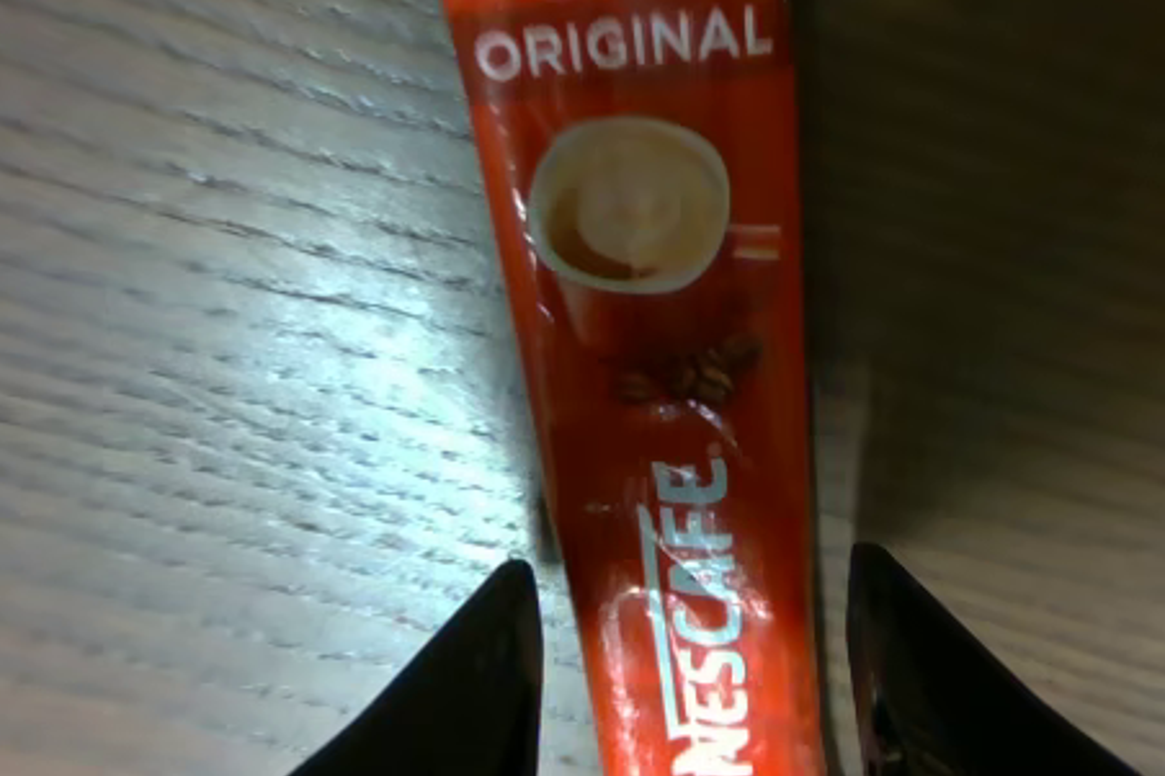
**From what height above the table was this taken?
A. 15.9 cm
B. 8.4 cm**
B.

